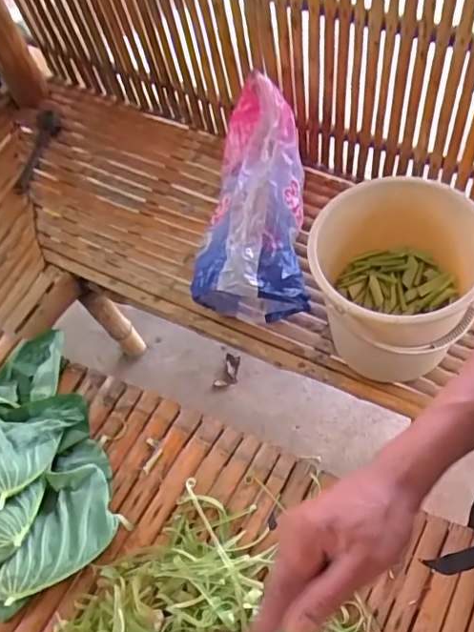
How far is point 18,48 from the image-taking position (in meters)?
1.68

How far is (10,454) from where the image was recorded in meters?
0.70

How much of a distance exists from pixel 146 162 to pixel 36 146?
0.29 m

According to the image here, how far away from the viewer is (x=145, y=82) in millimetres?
1608

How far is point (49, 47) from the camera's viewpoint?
1.69m

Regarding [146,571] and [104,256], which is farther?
[104,256]

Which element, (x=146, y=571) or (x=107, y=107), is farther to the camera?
(x=107, y=107)

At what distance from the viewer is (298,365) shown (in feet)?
3.85

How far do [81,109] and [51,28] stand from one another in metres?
0.18

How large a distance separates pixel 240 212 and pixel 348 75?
0.41m

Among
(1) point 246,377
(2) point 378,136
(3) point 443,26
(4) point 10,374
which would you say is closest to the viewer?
(4) point 10,374

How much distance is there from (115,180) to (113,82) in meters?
0.29

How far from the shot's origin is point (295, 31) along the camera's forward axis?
1237 millimetres

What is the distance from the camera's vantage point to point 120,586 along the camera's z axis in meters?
0.62

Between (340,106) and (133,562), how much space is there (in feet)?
3.71

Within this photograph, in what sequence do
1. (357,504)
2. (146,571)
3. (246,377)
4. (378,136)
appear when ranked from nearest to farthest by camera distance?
(357,504) → (146,571) → (378,136) → (246,377)

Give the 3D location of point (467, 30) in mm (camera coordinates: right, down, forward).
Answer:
(431, -503, 1067)

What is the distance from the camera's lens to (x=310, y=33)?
1.25 m

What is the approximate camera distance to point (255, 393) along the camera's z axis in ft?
5.32

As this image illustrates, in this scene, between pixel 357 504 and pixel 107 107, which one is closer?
pixel 357 504

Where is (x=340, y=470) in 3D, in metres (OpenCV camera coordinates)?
(0.295, 0.441, 1.451)

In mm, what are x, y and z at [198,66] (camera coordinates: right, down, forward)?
(-74, -592, 1553)

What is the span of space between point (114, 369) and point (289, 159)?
3.206ft
